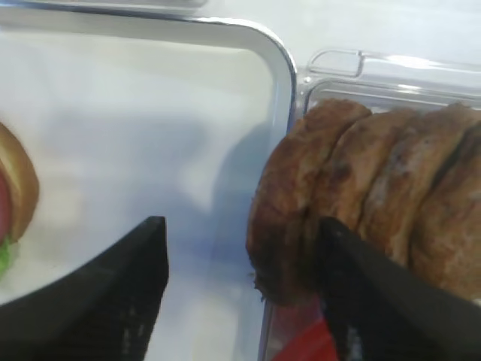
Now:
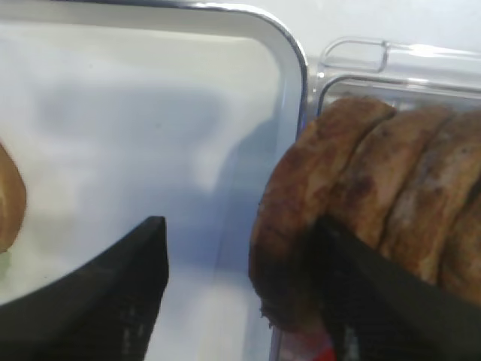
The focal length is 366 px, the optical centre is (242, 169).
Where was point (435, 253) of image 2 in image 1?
[405, 230]
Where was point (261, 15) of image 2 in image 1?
[258, 29]
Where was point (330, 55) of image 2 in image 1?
[315, 63]
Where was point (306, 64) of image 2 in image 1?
[295, 71]
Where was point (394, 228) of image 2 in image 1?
[370, 208]
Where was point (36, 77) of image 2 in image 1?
[51, 80]
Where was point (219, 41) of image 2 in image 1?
[219, 51]
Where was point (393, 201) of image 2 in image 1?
[369, 185]
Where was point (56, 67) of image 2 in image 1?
[70, 72]
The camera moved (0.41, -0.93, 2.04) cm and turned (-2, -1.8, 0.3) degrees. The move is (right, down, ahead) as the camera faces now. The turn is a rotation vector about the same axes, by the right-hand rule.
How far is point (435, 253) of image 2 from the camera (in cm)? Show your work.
In image 1: (405, 230)
Lens distortion: small
Without the rotation = (405, 230) rotated by (2, 1.8, -0.3) degrees = (418, 217)
Parallax in y = 217 - 253 = -36 px
Pixels from centre = 217 - 169 = 48 px
Depth = (focal length · move down - pixels from centre · move ahead) / parallax = (366 · (-0.93) - 48 · 2.04) / (-36) = (-340.38 - 97.92) / (-36) = -438.3 / (-36) = 12.2 cm
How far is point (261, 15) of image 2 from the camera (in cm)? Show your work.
In image 1: (258, 29)
Lens distortion: small
Without the rotation = (258, 29) rotated by (2, 1.8, -0.3) degrees = (269, 14)
Parallax in x = 269 - 261 = 8 px, too small to triangulate
Estimated depth ≈ 15.5 cm
